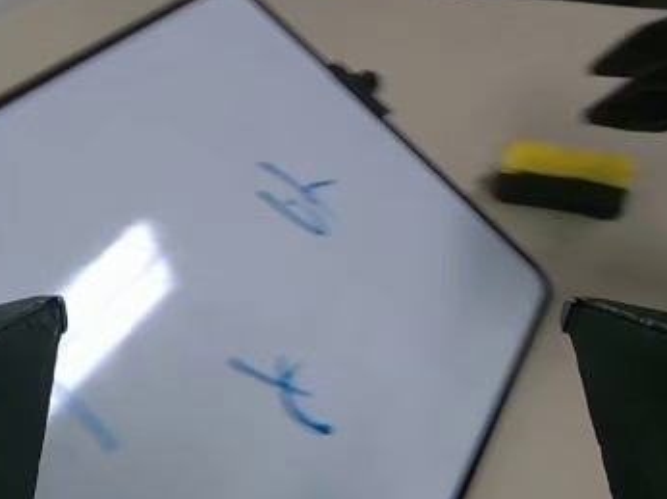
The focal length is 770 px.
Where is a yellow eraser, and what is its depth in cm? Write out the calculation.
Pixel: (608, 168)
Edges: (504, 155), (632, 173)
Size in the image = √((632 − 504)² + (173 − 155)²) = 129 px
Physical size ≈ 6.6 cm
Depth = focal length × physical size / size in the image = 770 × 6.6 / 129 = 39.4 cm
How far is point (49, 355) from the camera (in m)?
0.100
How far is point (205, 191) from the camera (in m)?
0.267
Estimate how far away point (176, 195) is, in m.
0.260
